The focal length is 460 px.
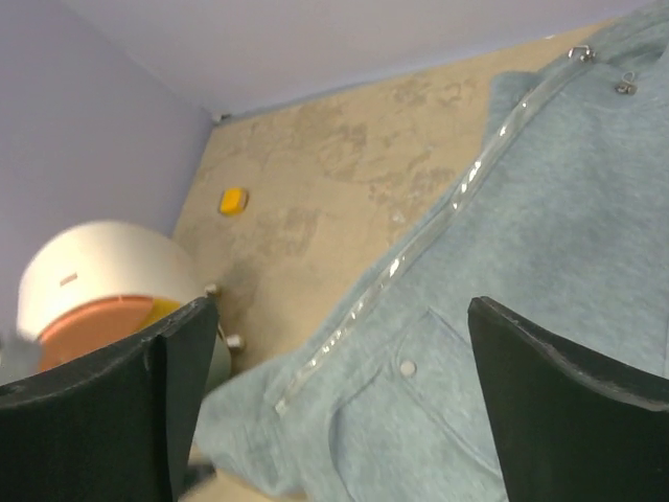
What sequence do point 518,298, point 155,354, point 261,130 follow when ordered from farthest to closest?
point 261,130 → point 518,298 → point 155,354

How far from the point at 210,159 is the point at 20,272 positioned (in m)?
0.397

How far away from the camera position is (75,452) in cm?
7.2

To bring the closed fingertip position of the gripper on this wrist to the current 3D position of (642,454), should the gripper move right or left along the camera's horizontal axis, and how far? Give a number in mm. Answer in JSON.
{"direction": "right", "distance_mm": 40}

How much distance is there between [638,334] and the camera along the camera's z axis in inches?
13.66

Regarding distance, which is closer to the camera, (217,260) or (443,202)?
(443,202)

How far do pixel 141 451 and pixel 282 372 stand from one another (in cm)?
45.8

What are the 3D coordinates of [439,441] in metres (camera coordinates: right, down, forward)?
(0.095, 0.172, 0.403)

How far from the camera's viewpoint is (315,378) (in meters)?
0.501

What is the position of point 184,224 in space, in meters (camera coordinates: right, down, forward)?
(-0.298, -0.053, 0.913)

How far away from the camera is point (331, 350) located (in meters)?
0.504

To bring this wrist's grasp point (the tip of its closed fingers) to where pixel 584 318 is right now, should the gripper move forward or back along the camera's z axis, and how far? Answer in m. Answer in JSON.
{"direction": "forward", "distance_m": 0.224}

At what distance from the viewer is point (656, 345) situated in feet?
1.104

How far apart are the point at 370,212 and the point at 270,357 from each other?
0.241 metres

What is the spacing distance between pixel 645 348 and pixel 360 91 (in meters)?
0.556

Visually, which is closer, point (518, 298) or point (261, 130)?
point (518, 298)

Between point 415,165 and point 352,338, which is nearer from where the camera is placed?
point 352,338

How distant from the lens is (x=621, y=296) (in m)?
0.366

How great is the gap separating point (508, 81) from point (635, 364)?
329 millimetres

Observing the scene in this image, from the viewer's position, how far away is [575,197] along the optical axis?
1.355 feet

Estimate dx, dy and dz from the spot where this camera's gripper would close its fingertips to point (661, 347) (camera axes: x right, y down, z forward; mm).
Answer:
(246, 56, 184)

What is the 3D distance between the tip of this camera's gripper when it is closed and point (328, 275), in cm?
47.1

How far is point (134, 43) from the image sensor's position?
84.8cm

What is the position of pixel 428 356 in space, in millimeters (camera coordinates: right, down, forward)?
(89, 100, 428)

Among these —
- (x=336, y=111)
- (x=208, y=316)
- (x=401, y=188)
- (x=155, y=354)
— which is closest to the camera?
(x=155, y=354)

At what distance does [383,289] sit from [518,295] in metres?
0.148

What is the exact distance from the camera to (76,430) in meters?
0.073
